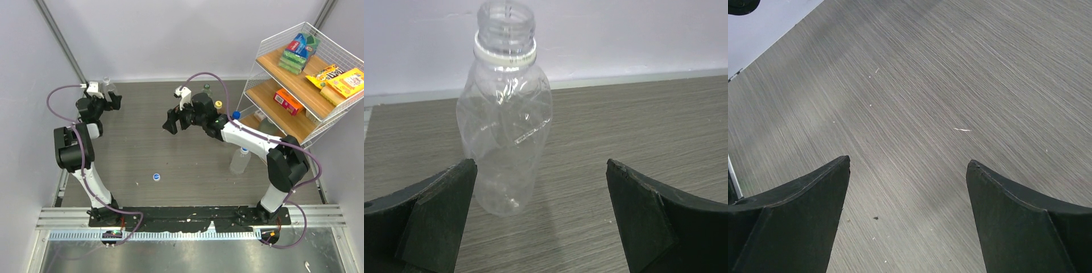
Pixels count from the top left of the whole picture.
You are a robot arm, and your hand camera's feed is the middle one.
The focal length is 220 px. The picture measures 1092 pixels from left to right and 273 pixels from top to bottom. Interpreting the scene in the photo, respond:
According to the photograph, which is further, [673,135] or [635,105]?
[635,105]

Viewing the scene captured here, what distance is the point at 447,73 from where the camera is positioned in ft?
1.167

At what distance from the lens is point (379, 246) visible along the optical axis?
0.062 meters

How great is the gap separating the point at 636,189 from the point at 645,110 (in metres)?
0.317

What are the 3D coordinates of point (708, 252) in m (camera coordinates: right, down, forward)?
(0.045, 0.031, 0.061)

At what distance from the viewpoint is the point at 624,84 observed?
0.417m

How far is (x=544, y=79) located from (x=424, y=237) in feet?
1.143

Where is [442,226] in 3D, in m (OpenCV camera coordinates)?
(-0.047, 0.040, 0.100)

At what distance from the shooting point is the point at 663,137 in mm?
352

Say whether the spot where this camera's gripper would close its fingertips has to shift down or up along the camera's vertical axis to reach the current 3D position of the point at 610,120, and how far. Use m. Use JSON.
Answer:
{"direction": "up", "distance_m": 0.046}

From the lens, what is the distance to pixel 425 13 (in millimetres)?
282

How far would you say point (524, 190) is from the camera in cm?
27.4

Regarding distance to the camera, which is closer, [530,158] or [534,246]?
[534,246]

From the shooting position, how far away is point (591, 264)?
0.234 m

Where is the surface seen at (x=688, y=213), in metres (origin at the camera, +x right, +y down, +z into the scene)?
(0.042, 0.023, 0.066)

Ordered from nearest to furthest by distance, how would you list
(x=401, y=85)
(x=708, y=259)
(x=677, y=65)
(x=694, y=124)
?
(x=708, y=259) < (x=401, y=85) < (x=694, y=124) < (x=677, y=65)

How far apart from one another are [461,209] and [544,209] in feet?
0.503

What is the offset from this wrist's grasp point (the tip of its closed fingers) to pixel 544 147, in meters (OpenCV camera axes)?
(0.001, -0.004, 0.166)

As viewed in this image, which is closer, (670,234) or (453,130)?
(670,234)

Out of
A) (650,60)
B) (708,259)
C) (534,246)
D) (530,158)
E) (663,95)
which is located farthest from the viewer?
(650,60)

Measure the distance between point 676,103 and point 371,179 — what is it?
0.478 m

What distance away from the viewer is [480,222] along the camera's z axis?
0.247 meters

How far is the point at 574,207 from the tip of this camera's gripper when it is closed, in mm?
141

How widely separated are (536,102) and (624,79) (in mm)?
199

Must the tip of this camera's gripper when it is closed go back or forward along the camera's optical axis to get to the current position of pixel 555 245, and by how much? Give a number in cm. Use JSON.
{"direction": "forward", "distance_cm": 9.2}

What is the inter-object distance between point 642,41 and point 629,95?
10.0 centimetres

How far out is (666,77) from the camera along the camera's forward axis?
461mm
